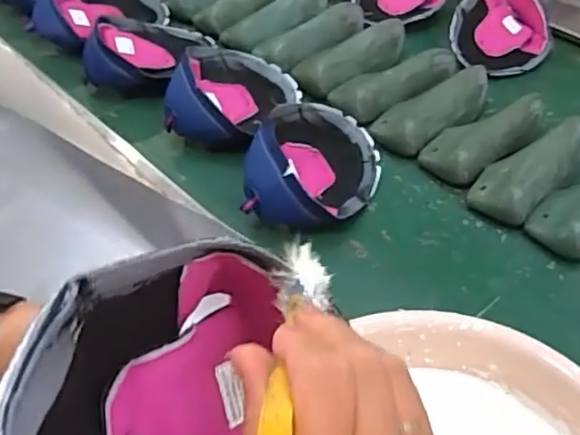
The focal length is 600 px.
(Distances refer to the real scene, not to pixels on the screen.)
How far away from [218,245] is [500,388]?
30.3 centimetres

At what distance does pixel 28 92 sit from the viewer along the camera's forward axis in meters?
0.815

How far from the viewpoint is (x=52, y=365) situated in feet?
0.764

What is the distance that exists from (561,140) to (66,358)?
2.416 ft

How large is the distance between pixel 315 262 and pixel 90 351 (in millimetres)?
118

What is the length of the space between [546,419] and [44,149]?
699 mm

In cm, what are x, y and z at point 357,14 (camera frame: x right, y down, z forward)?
(12.2, -36.0, 107.6)

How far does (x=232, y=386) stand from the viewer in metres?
0.322

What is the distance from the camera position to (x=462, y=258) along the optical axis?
0.731 meters

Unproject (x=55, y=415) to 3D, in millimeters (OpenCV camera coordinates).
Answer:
(-86, 74, 232)

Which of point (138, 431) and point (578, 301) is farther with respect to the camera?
point (578, 301)

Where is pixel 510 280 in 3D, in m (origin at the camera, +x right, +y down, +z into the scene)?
(0.267, 0.076, 0.701)

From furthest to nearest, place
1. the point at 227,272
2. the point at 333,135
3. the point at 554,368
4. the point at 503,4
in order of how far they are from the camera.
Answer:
the point at 503,4 > the point at 333,135 > the point at 554,368 > the point at 227,272

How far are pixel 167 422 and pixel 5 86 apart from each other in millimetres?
703

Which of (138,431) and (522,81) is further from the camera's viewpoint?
(522,81)

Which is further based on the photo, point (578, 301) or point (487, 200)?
point (487, 200)

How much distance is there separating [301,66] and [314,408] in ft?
2.865

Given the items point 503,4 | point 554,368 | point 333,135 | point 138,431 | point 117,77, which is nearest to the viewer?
point 138,431

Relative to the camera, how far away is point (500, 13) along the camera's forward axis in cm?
111.1

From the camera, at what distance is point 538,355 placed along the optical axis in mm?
440

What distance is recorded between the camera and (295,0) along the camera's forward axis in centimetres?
112.8

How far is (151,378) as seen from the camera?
0.286 metres

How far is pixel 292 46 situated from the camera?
41.05 inches
